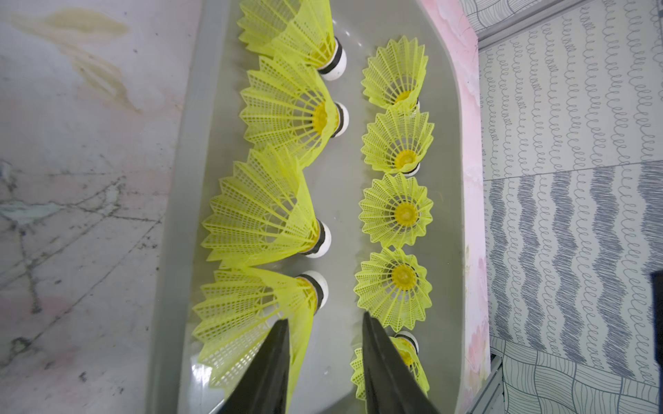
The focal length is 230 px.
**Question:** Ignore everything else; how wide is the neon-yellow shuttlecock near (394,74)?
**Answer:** 5.9 cm

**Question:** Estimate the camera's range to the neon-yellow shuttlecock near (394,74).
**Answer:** 23.3 cm

